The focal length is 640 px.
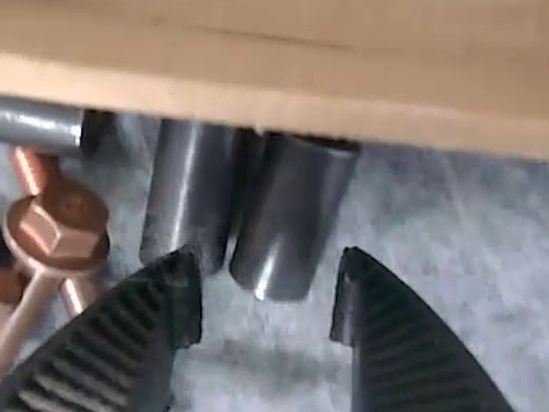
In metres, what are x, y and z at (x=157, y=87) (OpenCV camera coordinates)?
(-0.017, -0.017, 0.090)

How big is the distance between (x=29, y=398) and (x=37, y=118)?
5.4cm

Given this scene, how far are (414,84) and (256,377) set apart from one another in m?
0.083

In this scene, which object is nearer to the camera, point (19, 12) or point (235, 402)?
point (19, 12)

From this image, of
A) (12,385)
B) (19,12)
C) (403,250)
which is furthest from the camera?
(403,250)

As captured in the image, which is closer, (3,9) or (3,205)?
(3,9)

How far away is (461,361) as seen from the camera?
9.8 cm

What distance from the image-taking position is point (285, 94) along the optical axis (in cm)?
8.9

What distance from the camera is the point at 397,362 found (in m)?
0.098

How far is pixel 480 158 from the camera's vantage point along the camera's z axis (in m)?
0.133

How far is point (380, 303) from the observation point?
111mm

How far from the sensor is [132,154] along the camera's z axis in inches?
5.35

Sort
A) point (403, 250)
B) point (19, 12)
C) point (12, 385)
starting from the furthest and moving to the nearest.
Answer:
point (403, 250), point (19, 12), point (12, 385)

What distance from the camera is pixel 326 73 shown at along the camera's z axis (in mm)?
103

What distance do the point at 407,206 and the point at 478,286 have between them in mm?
24

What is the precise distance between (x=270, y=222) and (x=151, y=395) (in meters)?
0.040

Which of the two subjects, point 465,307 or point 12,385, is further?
point 465,307

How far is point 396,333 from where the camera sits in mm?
104

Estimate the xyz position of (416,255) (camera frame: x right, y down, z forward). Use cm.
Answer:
(3.1, 1.1, 14.1)

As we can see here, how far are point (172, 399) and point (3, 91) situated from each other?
0.089 m

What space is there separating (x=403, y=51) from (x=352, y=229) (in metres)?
0.040

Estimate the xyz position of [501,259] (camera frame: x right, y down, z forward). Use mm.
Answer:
(49, 11, 140)

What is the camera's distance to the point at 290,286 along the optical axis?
0.421ft
